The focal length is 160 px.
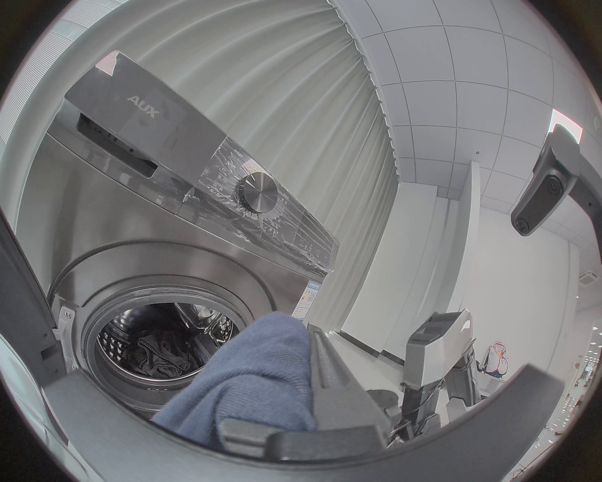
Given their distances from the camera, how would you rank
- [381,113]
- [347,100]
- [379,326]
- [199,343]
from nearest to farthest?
[199,343], [347,100], [381,113], [379,326]

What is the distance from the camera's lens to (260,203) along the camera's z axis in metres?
0.216

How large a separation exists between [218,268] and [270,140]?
77.1cm

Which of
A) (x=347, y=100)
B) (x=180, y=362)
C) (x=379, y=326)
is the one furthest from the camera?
(x=379, y=326)

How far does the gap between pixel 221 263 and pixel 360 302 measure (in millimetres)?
2573

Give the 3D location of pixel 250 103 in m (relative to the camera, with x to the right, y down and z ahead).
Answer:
(-0.236, -0.651, 0.615)

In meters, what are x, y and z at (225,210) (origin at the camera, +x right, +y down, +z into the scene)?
(-0.096, -0.039, 0.196)

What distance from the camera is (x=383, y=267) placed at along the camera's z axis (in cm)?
237.7

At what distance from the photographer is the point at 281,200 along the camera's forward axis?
264mm

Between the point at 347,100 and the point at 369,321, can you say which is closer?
the point at 347,100

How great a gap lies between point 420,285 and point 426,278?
5.73 inches

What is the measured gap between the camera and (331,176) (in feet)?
3.820

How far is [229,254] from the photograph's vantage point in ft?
0.728

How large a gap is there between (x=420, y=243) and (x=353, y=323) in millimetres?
1628

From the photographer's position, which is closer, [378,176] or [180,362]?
[180,362]

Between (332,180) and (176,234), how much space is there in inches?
46.73

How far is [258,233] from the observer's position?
0.795ft

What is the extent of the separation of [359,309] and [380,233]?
1.243 m

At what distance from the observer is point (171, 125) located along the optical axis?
12.4cm

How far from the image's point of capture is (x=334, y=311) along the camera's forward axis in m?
1.931

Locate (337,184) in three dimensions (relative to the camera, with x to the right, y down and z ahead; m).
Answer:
(0.296, -0.448, 1.246)

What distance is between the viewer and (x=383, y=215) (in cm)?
233.8
